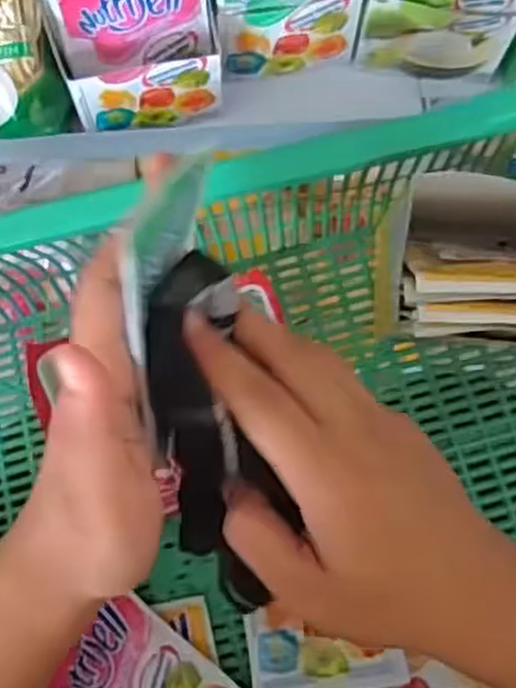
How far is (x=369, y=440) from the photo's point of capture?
0.981ft

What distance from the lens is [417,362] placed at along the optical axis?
0.460 m

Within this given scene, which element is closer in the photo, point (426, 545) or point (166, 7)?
point (426, 545)

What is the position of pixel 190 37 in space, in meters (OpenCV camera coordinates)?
(-0.037, -0.166, 0.399)

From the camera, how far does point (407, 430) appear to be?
0.318 m

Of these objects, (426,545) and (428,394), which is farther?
(428,394)

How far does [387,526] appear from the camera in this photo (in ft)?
0.924

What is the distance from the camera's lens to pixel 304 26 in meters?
0.407

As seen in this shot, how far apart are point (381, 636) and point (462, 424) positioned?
186 mm

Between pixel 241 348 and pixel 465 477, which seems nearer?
pixel 241 348

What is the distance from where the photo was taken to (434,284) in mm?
356

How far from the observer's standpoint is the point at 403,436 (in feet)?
1.030

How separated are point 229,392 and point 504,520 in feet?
0.737

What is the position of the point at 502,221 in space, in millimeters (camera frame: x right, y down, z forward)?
(126, -63, 392)

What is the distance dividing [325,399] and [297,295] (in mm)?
177

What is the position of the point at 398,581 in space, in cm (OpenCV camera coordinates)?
(4.9, 8.2, 28.2)

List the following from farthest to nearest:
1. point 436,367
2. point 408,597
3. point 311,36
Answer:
point 436,367 → point 311,36 → point 408,597

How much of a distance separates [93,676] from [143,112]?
11.96 inches

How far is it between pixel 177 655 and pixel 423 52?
352 millimetres

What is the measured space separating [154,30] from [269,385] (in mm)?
216

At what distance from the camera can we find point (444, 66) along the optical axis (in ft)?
1.401

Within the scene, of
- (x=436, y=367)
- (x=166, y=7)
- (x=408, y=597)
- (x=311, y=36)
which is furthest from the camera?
(x=436, y=367)

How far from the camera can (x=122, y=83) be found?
389 mm
